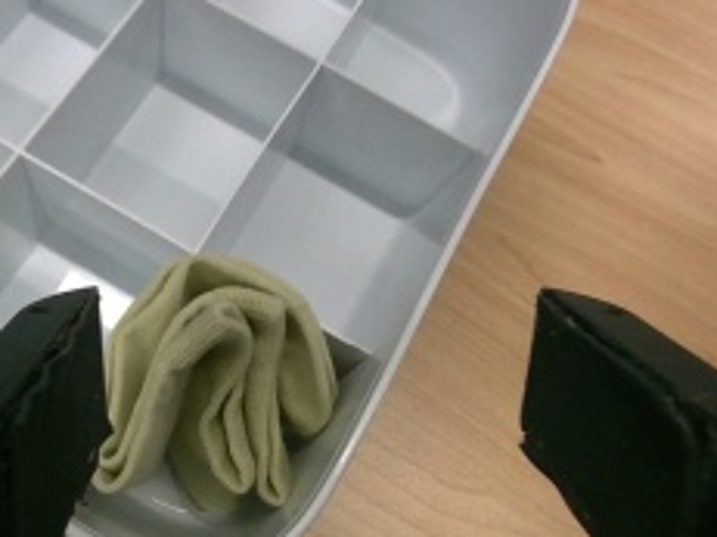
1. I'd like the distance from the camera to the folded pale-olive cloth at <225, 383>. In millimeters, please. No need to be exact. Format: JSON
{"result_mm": 185}
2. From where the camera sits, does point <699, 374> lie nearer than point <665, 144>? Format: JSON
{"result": true}
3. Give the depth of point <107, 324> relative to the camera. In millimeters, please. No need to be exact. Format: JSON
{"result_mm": 232}
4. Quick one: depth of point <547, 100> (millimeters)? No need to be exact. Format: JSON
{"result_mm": 314}
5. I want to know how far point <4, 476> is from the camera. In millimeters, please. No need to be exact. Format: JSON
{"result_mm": 62}
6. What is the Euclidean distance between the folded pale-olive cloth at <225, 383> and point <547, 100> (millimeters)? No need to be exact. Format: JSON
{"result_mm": 205}
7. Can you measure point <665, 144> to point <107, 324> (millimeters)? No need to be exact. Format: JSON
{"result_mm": 252}
